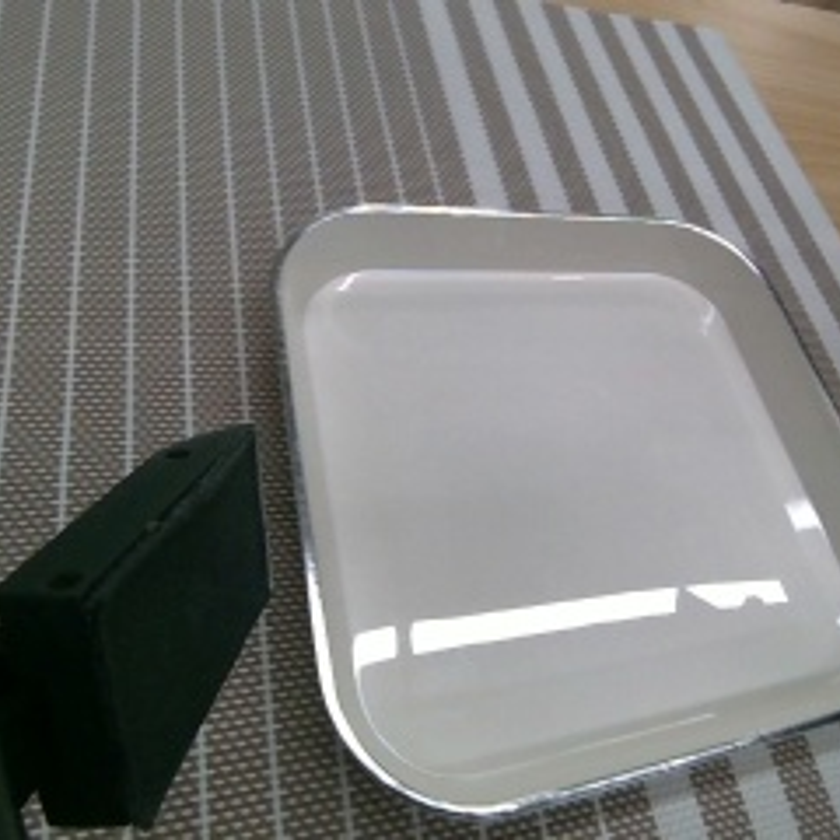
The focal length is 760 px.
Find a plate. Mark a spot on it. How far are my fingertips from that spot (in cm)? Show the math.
Where the fingertips would meet: at (579, 470), depth ≈ 11.4 cm
Plate: at (561, 491), depth ≈ 19.7 cm
Forward = object depth - fingertip depth = 19.7 - 11.4 = 8.3 cm
Right of the fingertips ≈ 0.2 cm
Down from the fingertips ≈ 1.1 cm
Distance = √(forward² + right² + down²) = √(8.3² + 0.2² + 1.1²) = 8.4 cm
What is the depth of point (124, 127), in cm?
21.7
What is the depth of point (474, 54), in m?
0.289
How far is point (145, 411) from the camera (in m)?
0.174
